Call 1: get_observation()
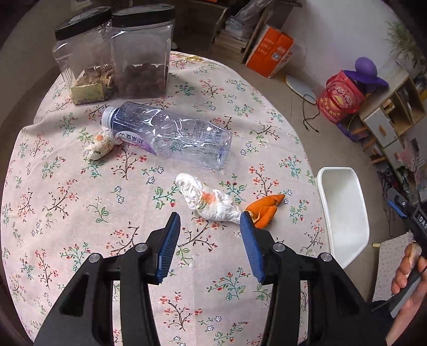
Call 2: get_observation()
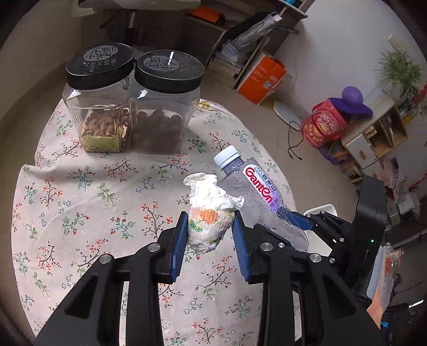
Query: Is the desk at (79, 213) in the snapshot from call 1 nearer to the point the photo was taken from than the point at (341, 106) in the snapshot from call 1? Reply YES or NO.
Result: YES
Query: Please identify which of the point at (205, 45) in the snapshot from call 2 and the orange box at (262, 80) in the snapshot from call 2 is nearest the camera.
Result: the orange box at (262, 80) in the snapshot from call 2
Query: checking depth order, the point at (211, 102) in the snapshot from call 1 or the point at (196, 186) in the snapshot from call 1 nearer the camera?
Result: the point at (196, 186) in the snapshot from call 1
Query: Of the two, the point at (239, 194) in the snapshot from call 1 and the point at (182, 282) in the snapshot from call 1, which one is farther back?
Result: the point at (239, 194) in the snapshot from call 1
